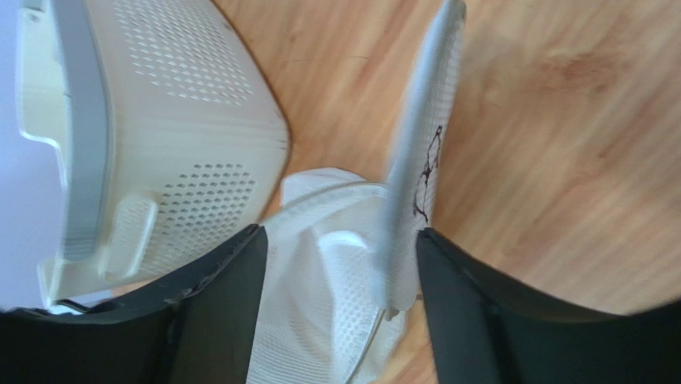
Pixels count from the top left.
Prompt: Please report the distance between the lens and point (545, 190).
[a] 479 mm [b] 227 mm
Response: b

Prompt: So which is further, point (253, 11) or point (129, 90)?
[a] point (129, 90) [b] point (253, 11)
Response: b

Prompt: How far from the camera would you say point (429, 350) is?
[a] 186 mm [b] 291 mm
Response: b

